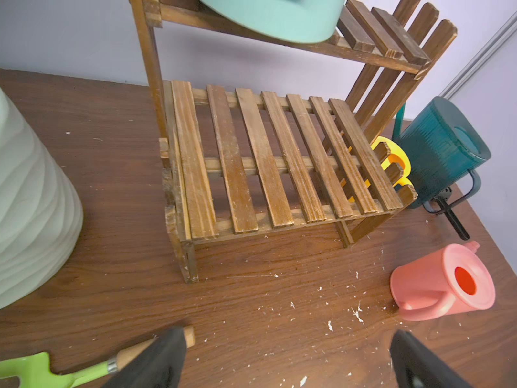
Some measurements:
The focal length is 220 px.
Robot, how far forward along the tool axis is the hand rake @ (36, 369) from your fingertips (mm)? about 69 millimetres
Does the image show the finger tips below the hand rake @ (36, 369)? no
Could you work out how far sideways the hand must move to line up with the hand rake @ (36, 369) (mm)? left by 261 millimetres
